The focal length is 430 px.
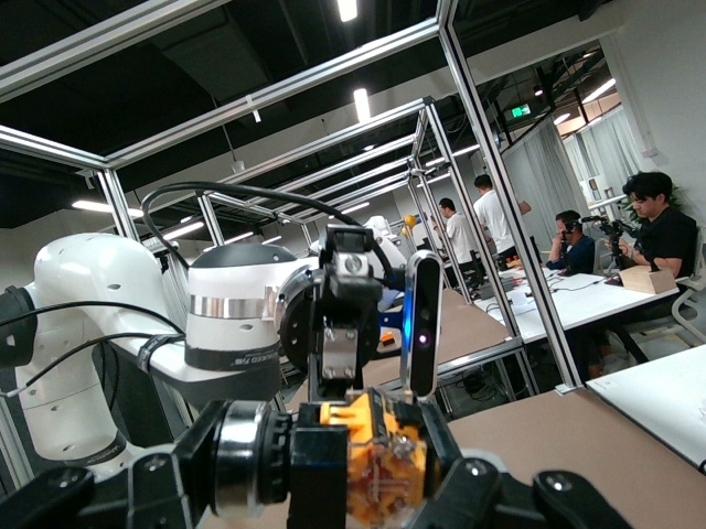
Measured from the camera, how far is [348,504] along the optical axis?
0.130 meters

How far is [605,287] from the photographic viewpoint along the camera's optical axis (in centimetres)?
243.6

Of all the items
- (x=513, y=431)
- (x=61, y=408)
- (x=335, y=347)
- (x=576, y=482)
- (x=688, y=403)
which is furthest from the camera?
(x=513, y=431)

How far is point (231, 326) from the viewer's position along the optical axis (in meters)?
0.335

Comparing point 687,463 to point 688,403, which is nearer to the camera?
point 687,463

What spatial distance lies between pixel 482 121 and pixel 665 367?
88.4 centimetres

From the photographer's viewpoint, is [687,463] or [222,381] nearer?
[222,381]

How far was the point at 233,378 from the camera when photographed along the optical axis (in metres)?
0.343

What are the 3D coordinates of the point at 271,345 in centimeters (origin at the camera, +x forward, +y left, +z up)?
(35.1, 6.9, -6.5)

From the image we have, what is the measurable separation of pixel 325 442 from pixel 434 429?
0.111 ft

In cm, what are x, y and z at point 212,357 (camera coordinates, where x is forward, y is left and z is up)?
(34.1, 11.5, -7.3)

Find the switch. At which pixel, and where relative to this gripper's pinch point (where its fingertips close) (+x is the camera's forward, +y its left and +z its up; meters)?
[381, 459], offset (-0.037, -0.018, 0.002)

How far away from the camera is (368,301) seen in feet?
0.792

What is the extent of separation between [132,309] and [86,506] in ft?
1.293

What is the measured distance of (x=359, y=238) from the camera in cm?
26.5

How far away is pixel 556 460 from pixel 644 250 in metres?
1.559

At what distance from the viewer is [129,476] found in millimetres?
108

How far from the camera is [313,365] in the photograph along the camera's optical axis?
0.263m
